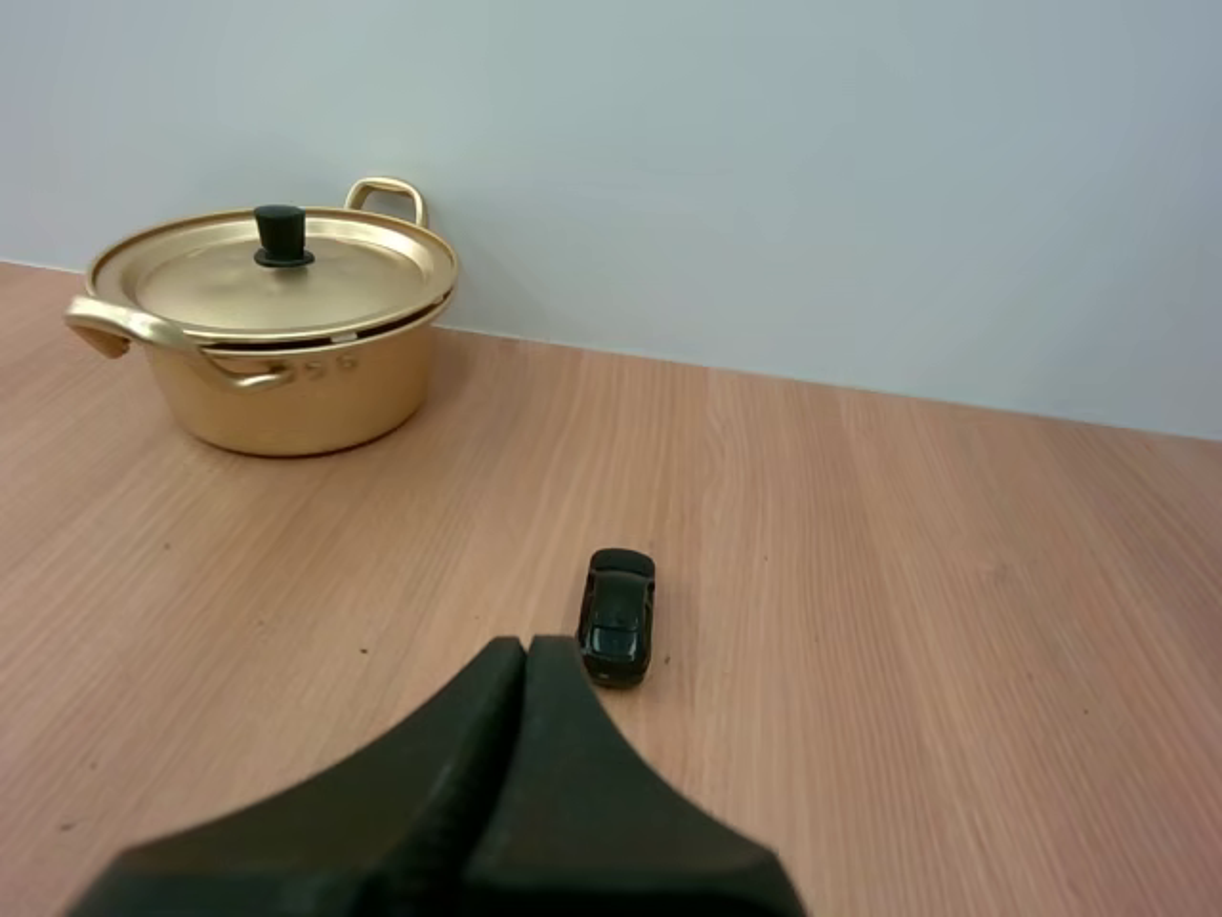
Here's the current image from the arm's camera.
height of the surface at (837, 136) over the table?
0.148 m

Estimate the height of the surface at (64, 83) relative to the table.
0.121 m

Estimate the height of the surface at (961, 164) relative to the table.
0.143 m

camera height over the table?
0.219 m

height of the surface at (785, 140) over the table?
0.142 m

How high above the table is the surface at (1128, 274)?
0.097 m

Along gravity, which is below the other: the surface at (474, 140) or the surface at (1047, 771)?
the surface at (1047, 771)

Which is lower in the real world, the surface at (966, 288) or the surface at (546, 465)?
the surface at (546, 465)

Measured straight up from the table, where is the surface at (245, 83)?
0.135 m

